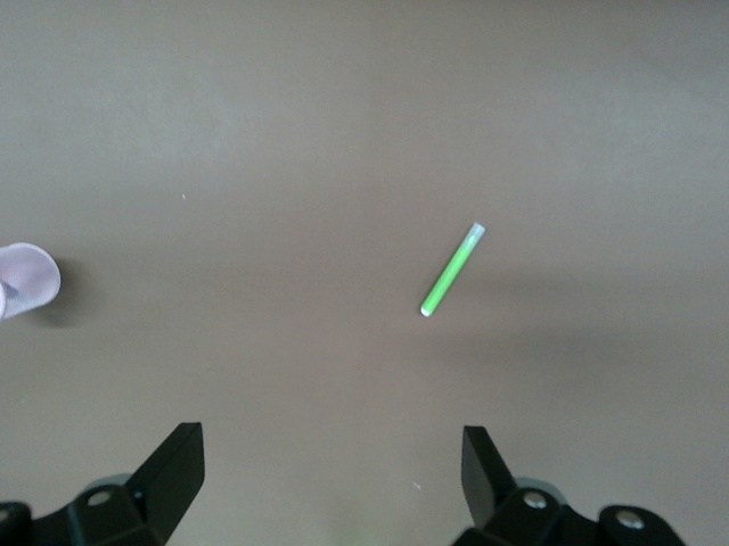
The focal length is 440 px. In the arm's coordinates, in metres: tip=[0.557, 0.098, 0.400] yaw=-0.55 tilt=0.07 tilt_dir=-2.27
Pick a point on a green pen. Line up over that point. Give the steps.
Green pen: pixel (476, 232)
Where the gripper would land: (359, 262)
Offset right in the picture ≈ 0.145 m
Offset up in the picture ≈ 0.037 m
Picture right, in the arm's axes = (cos(yaw), sin(yaw)) = (cos(-0.55), sin(-0.55)) = (0.853, -0.523)
Picture up, in the arm's axes = (-sin(yaw), cos(yaw)) = (0.523, 0.853)
Move = offset right * picture right + offset up * picture up = 0.145 * (0.853, -0.523) + 0.037 * (0.523, 0.853) = (0.143, -0.044) m
Goal = tip + move = (0.557, 0.098) + (0.143, -0.044) = (0.700, 0.054) m
Distance to move = sqrt(0.143^2 + (-0.044)^2) = 0.150 m
Lined up before the move (within 0.02 m)? 0.150 >= 0.02, so no
